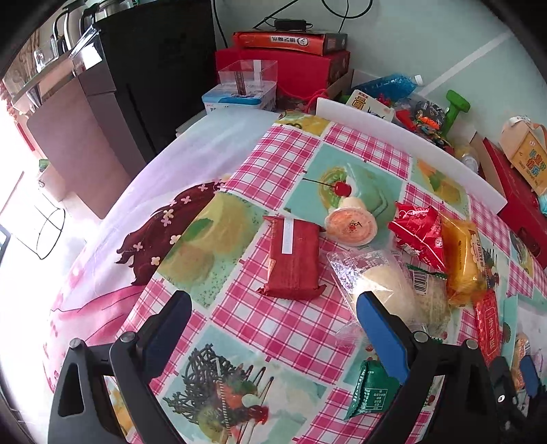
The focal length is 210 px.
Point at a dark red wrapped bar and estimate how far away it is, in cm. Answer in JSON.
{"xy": [292, 260], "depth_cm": 16.6}
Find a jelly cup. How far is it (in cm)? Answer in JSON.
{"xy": [351, 226], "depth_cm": 18.1}
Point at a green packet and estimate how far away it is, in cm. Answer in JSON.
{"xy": [371, 393], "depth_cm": 11.1}
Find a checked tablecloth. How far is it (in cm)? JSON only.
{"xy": [284, 324], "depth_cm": 16.5}
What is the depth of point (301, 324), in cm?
16.4
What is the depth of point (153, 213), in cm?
21.5
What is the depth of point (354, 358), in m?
0.147
